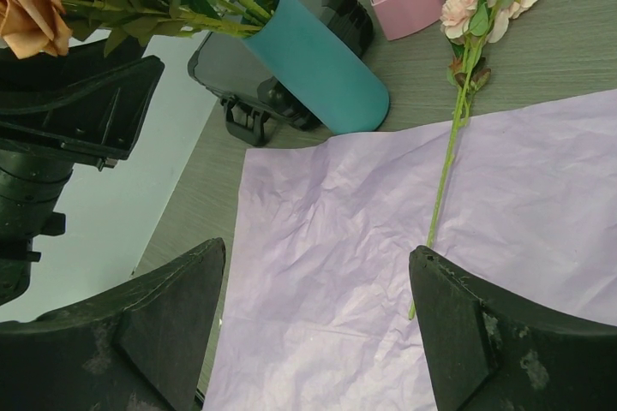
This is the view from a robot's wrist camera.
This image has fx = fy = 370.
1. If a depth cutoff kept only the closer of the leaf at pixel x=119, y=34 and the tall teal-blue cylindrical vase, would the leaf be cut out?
no
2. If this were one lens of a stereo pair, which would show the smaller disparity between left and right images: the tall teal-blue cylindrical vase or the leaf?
the tall teal-blue cylindrical vase
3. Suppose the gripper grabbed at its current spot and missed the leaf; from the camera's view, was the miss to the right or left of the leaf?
right
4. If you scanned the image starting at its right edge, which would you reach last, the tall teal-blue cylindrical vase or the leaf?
the leaf
